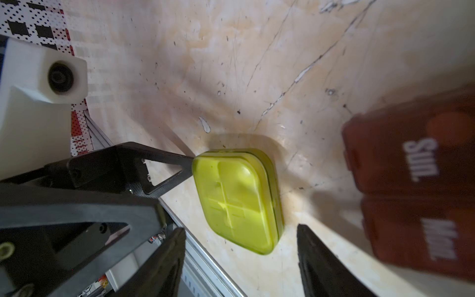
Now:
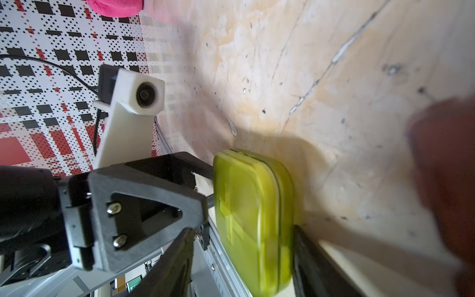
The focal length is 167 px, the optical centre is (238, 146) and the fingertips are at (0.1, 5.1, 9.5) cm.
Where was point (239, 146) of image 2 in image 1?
[213, 141]
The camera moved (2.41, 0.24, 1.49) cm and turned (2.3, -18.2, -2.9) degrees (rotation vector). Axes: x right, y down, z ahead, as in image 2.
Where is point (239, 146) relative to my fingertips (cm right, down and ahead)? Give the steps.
In image 1: (213, 141)
Lens distortion: small
Without the rotation = (213, 141) rotated by (-2.3, 18.2, 2.9) degrees = (267, 148)
Disparity in x = 267 - 239 = 28 px
Pixels from centre = 267 - 238 = 29 px
Depth = (focal length × move right - pixels from centre × move ahead) / disparity = (167 × 2.41 - 29 × 1.49) / 28 = (402.47 - 43.21) / 28 = 359.26 / 28 = 12.8 cm
Right of the camera = (x - centre x) × depth / focal length = (239 - 238) × 12.8 / 167 = 0.1 cm
Down from the camera = (y - centre y) × depth / focal length = (146 - 146) × 12.8 / 167 = 0.0 cm
From the fingertips = (right, down, depth) - fingertips = (0.1, 0.0, 12.8) - (0.1, 5.1, 9.5) = (0.0, -5.1, 3.3) cm
If I closed now, would that point be between the fingertips? no
